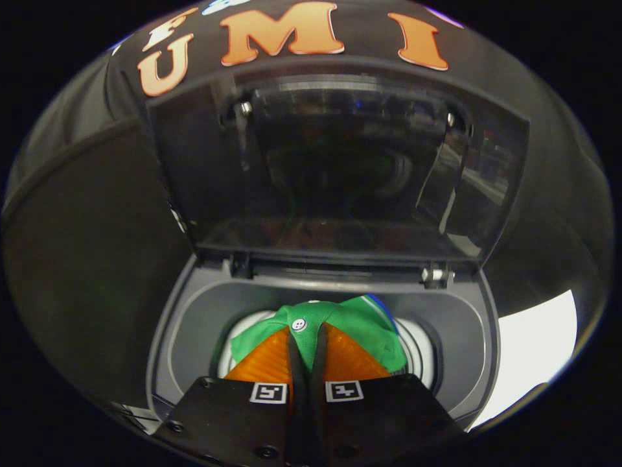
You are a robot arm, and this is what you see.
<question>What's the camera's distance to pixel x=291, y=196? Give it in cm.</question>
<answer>20.3 centimeters</answer>
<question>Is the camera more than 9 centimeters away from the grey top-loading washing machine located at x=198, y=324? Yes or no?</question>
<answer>Yes</answer>
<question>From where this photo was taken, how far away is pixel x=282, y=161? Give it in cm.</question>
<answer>17.9 centimeters</answer>
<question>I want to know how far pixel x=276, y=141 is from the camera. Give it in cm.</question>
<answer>16.6 centimeters</answer>
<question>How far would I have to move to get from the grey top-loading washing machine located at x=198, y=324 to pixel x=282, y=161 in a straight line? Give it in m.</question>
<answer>0.222 meters</answer>
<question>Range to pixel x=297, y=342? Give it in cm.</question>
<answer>11.0 centimeters</answer>
